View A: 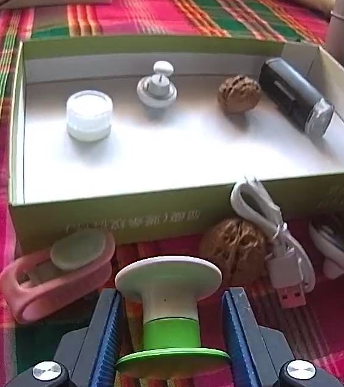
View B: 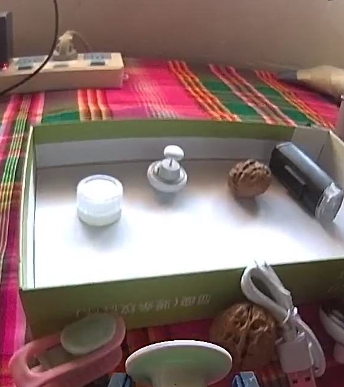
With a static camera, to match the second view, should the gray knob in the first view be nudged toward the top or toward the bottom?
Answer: toward the bottom
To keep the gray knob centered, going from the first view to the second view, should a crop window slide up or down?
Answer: down
